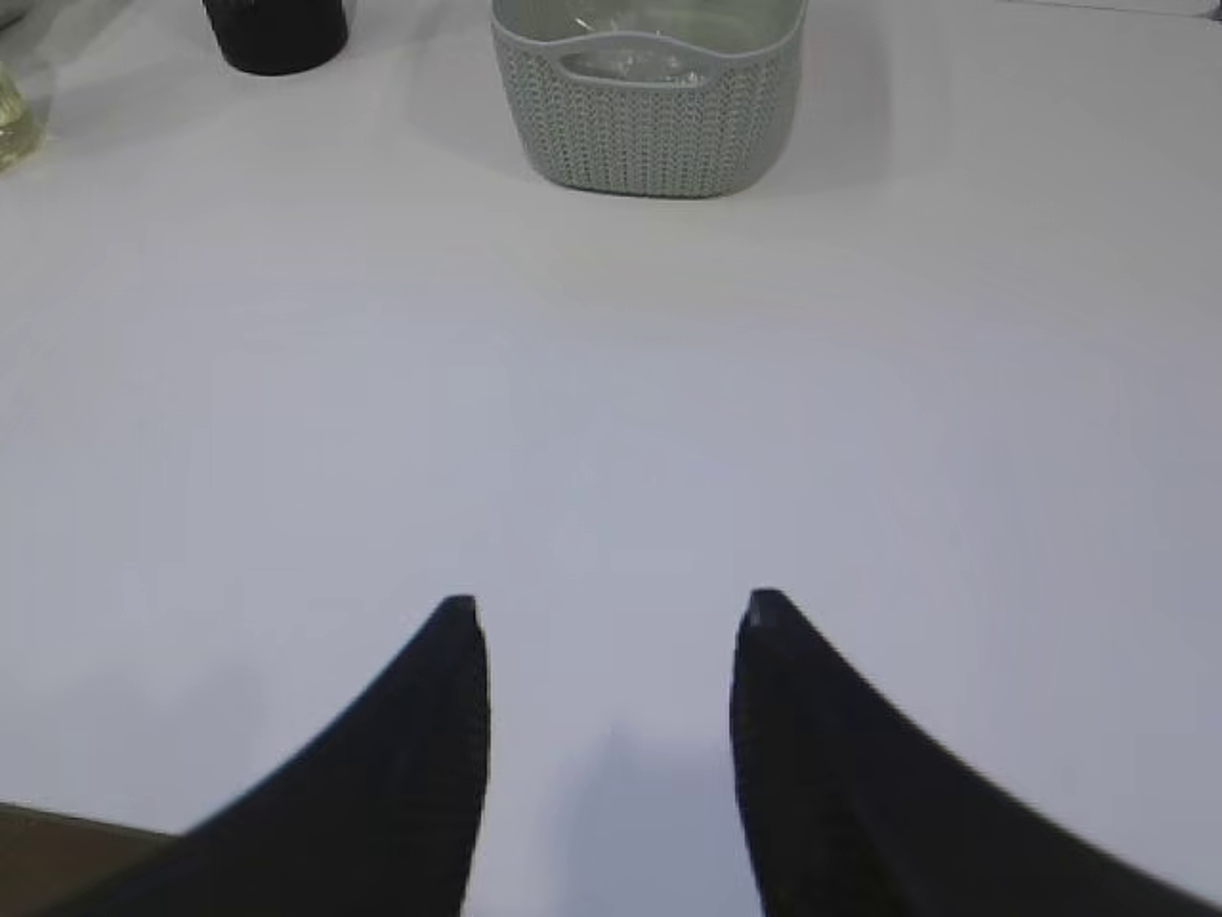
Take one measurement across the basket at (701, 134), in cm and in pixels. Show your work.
Physical span ≈ 14.5 cm
Edges: (508, 99), (795, 99)
Apparent span = 795 - 508 = 287 px
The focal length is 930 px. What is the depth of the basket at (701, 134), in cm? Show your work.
Distance = focal length · physical span / apparent span = 930 · 14.5 / 287 = 47.0 cm
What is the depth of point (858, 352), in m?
0.432
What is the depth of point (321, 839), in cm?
6.9
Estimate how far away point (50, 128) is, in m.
0.540
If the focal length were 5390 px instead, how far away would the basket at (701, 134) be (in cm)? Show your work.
Distance = focal length · physical span / apparent span = 5390 · 14.5 / 287 = 272.3 cm
